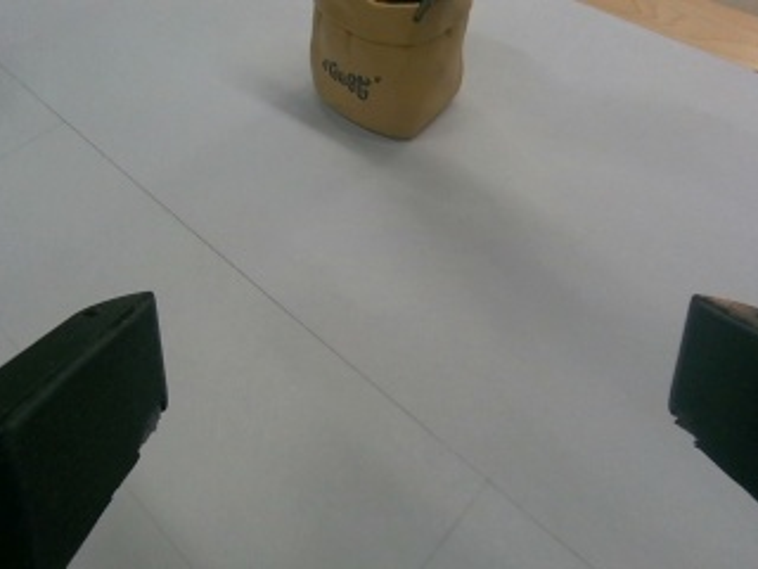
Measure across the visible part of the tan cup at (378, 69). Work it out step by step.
Real span ≈ 8.2 cm
Endpoints: (311, 69), (463, 69)
Span in pixels = 463 - 311 = 152 px
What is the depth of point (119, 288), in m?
0.241
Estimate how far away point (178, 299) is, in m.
0.238
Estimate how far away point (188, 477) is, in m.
0.195
